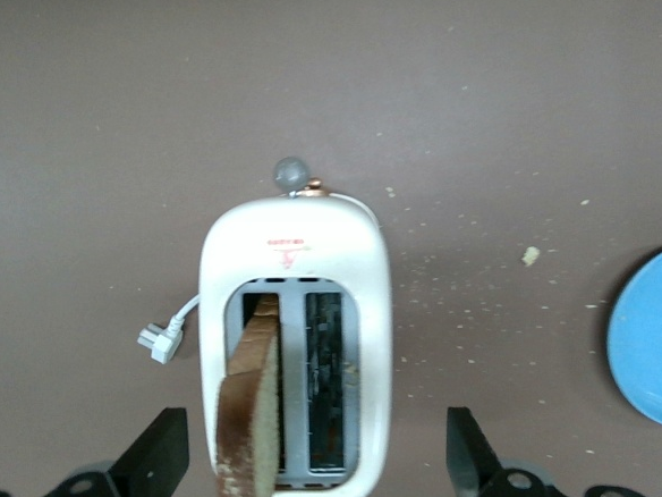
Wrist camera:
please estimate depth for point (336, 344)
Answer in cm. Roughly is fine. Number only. 31
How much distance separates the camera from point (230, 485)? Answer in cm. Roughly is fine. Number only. 22
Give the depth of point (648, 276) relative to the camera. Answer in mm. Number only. 427
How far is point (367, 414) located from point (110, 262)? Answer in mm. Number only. 314
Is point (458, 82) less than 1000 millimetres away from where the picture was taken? Yep.
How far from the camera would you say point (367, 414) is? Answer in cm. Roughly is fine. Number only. 29
